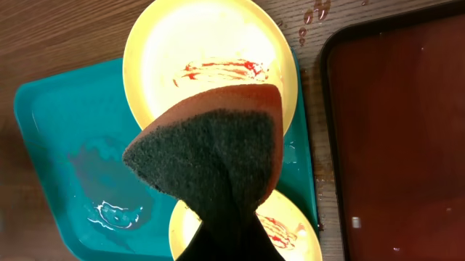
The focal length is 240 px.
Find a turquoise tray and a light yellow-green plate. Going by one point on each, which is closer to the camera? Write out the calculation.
Turquoise tray: pixel (80, 127), depth ≈ 33.8 cm
Light yellow-green plate: pixel (205, 44), depth ≈ 23.8 cm
Compare the depths: 23.8 < 33.8
Closer: light yellow-green plate
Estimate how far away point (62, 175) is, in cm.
37.6
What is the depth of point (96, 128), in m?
0.329
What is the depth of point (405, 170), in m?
0.227
